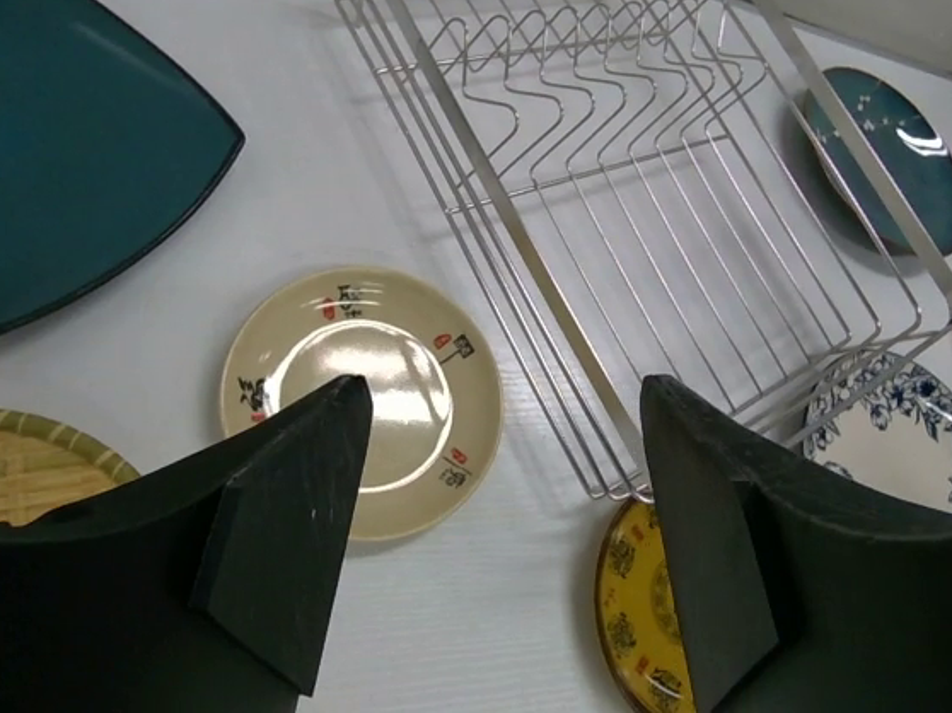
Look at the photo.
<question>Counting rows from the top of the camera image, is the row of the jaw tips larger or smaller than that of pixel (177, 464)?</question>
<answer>Smaller.</answer>
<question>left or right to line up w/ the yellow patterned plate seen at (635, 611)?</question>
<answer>Right.</answer>
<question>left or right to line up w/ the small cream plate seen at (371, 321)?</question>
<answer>Left.</answer>
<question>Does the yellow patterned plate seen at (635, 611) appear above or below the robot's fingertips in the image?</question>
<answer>Below.</answer>
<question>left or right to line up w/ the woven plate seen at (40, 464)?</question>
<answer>Left.</answer>
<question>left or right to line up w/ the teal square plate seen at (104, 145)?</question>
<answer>Left.</answer>
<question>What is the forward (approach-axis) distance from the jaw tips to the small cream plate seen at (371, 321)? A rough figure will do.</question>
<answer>16 cm.</answer>
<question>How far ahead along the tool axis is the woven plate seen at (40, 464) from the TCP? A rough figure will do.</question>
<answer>5 cm.</answer>
